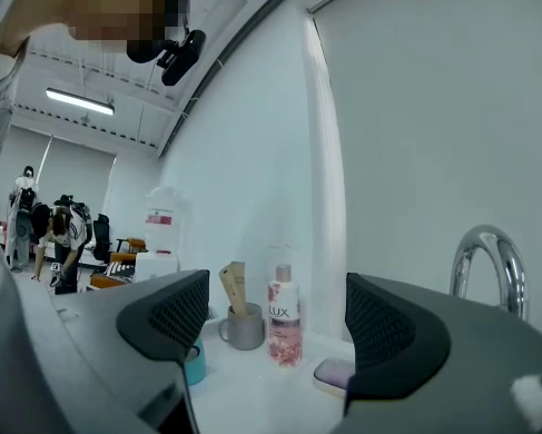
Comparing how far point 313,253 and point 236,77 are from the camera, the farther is point 236,77.
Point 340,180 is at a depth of 47.1cm.
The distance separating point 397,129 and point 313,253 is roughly 43.3cm.
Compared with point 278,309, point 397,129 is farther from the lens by 7.9cm.
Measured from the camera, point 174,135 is 261.9cm away.
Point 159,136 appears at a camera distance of 284.6cm.
